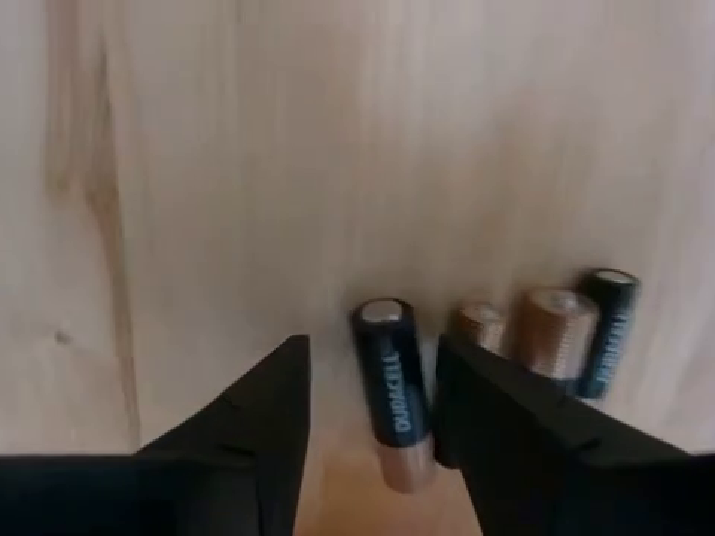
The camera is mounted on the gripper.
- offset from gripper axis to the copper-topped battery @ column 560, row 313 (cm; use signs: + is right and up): [3.9, 1.0]
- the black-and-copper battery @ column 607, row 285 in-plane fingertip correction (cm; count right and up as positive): [5.1, 1.5]
